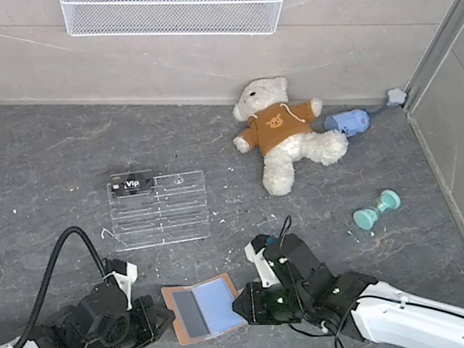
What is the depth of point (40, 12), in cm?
105.2
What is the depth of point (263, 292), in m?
0.777
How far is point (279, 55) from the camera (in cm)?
116.4
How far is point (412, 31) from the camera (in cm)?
111.1
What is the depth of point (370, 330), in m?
0.593
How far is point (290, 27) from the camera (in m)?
1.079
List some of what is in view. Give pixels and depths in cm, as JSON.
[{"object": "clear acrylic tiered holder", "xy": [158, 208], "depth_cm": 96.9}, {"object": "white teddy bear brown shirt", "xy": [281, 131], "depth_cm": 106.4}, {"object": "blue cat-shaped toy device", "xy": [352, 124], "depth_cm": 113.1}]
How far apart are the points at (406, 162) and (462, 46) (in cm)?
29.2
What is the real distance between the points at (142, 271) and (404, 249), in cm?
54.2
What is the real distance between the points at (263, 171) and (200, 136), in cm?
19.0
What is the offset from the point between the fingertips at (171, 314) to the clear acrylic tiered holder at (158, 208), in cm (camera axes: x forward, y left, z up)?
14.0, 2.4, 16.9
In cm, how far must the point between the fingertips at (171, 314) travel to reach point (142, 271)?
13.1
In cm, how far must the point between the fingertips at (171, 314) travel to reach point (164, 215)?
21.0
